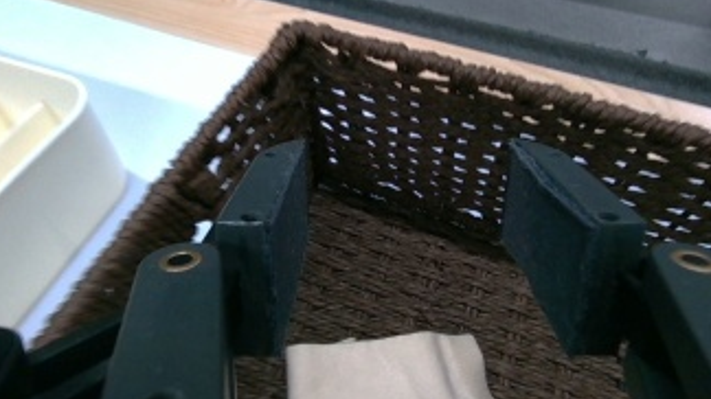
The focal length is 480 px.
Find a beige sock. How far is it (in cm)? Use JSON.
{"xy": [387, 371], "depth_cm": 21.0}
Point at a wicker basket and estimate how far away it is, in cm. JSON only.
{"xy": [431, 82], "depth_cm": 20.7}
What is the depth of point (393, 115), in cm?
23.5
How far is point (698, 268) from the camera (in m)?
0.065
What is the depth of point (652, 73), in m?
1.252
